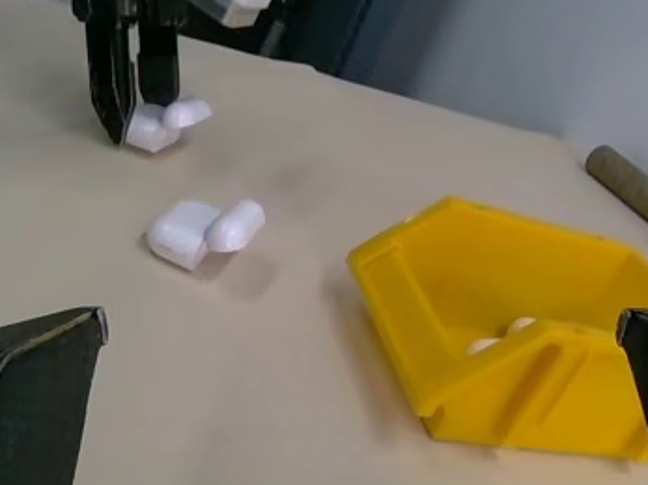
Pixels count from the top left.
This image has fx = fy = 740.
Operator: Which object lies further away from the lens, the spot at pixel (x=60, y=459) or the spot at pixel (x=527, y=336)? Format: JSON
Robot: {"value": "spot at pixel (x=527, y=336)"}
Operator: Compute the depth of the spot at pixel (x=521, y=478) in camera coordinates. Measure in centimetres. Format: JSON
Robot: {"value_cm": 35.0}
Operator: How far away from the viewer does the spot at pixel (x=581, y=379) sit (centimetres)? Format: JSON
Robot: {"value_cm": 33.2}
